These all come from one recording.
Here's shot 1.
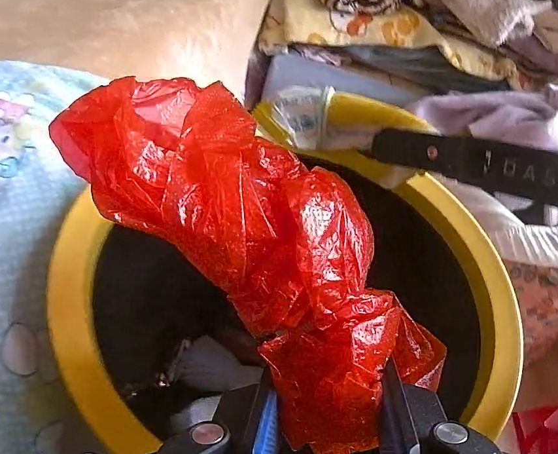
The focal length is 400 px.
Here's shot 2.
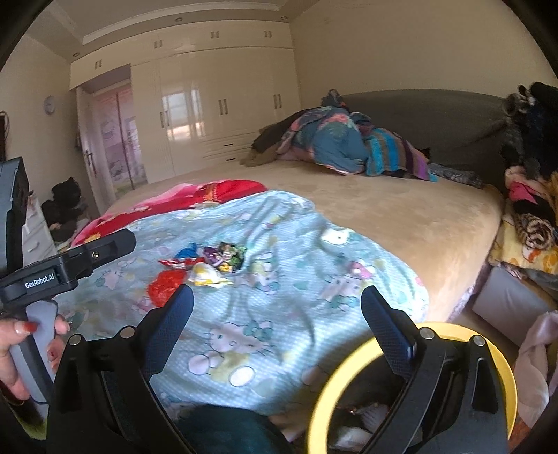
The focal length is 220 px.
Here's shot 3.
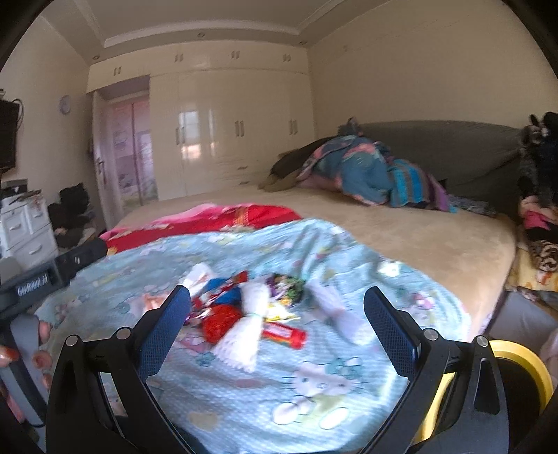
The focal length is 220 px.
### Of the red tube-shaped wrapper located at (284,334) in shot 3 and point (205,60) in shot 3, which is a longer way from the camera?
Point (205,60) in shot 3

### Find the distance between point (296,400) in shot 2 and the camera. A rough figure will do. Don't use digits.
Twenty-one centimetres

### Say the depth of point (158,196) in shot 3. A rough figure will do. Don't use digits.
Two hundred fifty centimetres

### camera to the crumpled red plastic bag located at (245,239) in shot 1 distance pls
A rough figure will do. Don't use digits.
Nine centimetres

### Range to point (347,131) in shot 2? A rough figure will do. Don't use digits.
One hundred two centimetres

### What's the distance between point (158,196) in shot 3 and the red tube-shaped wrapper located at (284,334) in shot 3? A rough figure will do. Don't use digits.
Two hundred eighty centimetres

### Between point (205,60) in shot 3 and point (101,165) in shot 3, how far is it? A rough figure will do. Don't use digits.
One hundred ninety-five centimetres

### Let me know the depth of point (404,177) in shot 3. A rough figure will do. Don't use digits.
One hundred two centimetres

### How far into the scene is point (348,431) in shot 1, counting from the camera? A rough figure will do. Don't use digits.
Nine centimetres

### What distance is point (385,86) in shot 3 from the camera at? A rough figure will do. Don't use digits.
One hundred sixty-eight centimetres

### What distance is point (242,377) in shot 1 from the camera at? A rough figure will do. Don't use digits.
Thirty-six centimetres

